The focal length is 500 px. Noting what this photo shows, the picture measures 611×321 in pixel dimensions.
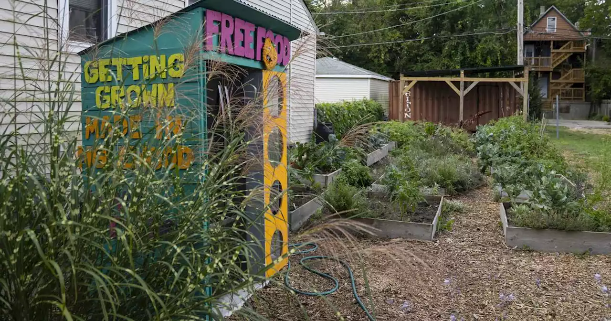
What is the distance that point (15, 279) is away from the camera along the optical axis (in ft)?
5.13

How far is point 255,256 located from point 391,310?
1.48 metres

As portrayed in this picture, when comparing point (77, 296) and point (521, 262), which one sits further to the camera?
point (521, 262)

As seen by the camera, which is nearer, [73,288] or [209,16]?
[73,288]

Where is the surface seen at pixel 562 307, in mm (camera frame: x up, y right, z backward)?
(-1075, 1877, -3650)

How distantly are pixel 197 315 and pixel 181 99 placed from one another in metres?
1.34

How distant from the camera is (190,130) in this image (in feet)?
8.43

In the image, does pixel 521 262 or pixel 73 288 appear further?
pixel 521 262

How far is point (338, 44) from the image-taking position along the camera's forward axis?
122ft

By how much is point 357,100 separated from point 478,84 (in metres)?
5.50

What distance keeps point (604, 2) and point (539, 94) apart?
24.2 meters

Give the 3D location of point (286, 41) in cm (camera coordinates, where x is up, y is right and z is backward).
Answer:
(94, -15, -396)

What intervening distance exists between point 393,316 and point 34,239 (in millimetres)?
2661

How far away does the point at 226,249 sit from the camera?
201 cm

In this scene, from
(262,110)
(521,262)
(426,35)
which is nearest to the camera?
(262,110)

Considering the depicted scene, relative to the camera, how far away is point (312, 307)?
11.5 feet

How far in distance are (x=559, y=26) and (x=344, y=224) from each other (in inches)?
1827

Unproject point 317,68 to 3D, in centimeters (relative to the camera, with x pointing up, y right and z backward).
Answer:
(455, 58, -2462)

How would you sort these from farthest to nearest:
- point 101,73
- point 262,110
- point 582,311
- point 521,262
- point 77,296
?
point 521,262 → point 582,311 → point 101,73 → point 262,110 → point 77,296

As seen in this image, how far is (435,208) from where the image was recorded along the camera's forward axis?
6.18 meters

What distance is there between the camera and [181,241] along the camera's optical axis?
66.6 inches

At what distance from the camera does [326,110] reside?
46.8 ft

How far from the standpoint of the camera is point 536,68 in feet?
130
